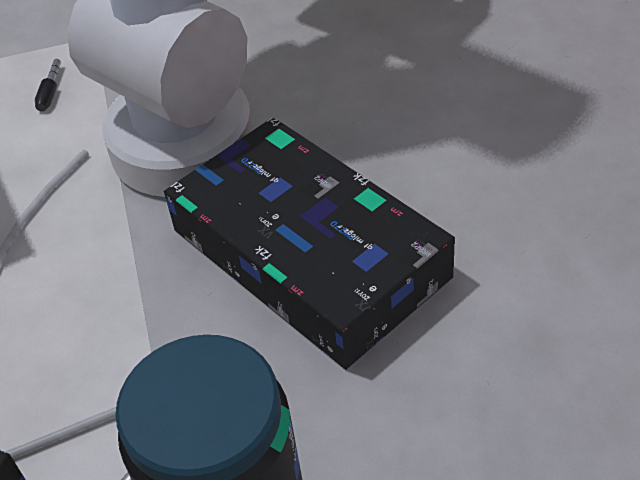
What depth does the camera see pixel [543, 440] at in inches? Answer: approx. 21.4 inches
Judging from the image, how far is the box seen at [312, 239] from the jar seen at [205, 415] in inches? Answer: approx. 7.9 inches
Given 41 inches, is the plug seen at [47, 88] nearer the camera than that? (Y/N) Answer: Y
